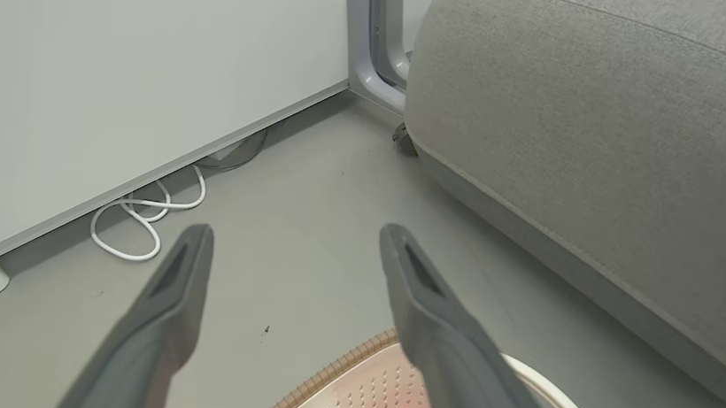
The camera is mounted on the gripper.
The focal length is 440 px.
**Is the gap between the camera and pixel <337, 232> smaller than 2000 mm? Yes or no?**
Yes.

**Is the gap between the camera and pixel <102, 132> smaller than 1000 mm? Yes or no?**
Yes.

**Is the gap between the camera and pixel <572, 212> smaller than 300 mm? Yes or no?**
No.

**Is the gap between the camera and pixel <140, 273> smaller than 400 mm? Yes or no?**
No.

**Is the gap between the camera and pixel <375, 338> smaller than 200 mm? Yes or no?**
No.

